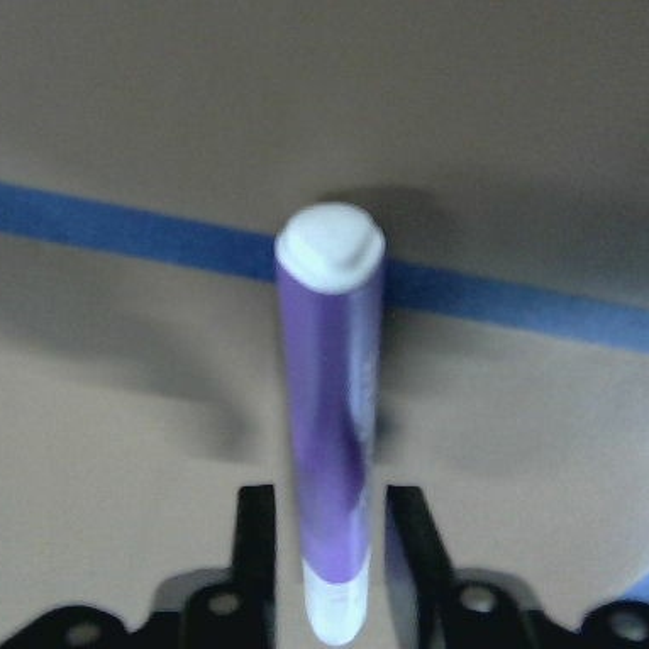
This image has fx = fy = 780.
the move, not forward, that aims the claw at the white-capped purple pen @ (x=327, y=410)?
The planar move that aligns the end effector with the white-capped purple pen @ (x=327, y=410) is 0.4 centimetres to the left and 3.3 centimetres up.
